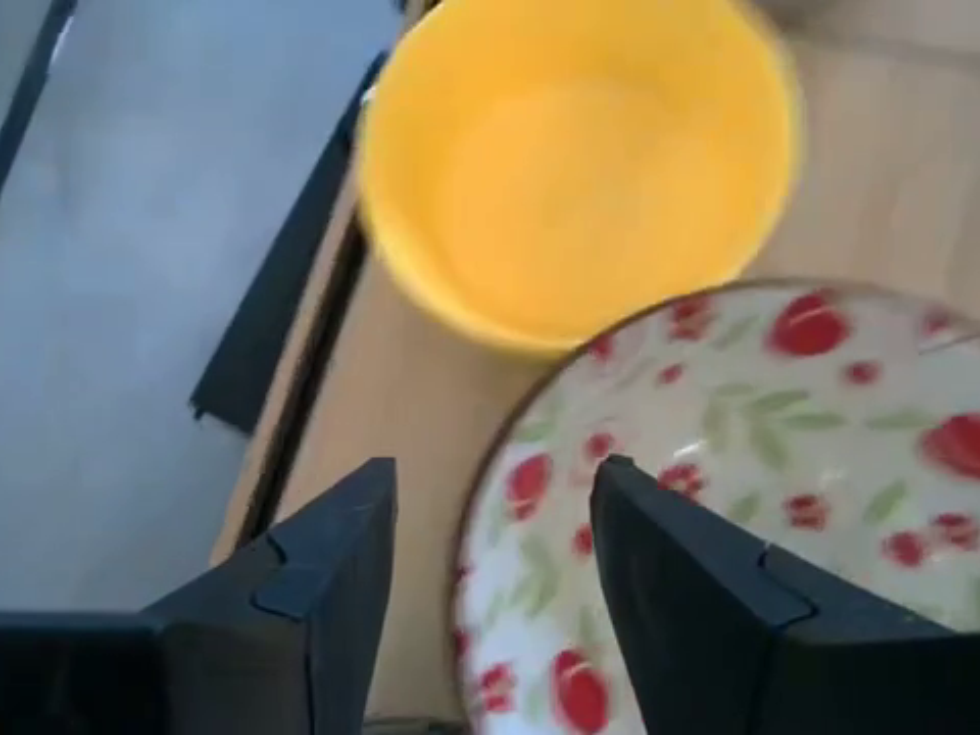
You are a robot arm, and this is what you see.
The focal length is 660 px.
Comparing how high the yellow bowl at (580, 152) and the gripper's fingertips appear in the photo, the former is higher.
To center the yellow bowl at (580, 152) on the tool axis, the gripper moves 4.0 cm to the right and 5.0 cm up.
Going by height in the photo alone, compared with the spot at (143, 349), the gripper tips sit lower.
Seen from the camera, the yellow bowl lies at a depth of 22.8 cm.
